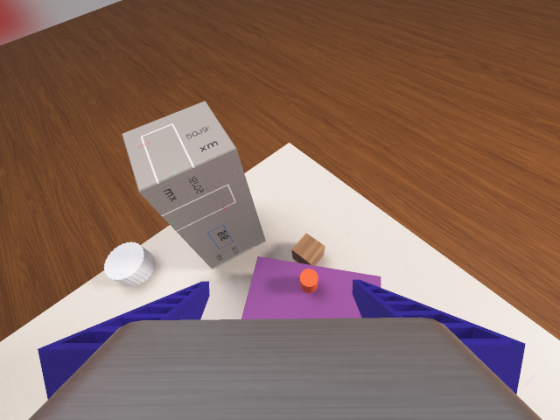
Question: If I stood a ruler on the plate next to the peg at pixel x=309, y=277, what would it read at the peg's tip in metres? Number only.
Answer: 0.021

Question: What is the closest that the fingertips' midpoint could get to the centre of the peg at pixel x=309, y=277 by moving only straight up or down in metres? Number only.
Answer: 0.036

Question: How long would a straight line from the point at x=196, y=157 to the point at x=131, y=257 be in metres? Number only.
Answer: 0.181

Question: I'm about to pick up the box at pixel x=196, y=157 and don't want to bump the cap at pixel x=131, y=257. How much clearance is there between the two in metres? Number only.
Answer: 0.058

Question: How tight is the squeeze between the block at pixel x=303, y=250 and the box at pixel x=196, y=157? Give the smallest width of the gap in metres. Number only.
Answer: 0.040

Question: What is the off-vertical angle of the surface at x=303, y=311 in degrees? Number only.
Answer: 90

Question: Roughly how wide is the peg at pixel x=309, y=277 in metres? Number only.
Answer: 0.015

